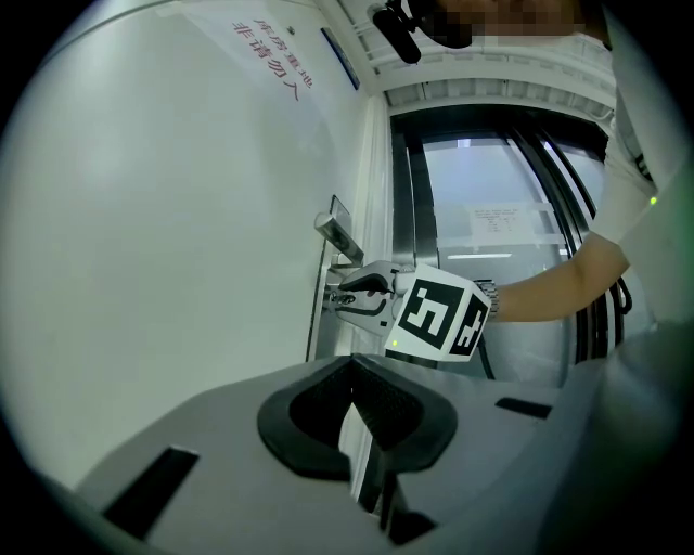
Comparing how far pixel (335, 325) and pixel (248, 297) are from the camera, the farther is pixel (335, 325).
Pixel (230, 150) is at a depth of 12.4 cm.
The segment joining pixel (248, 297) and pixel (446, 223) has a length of 83.7 cm.
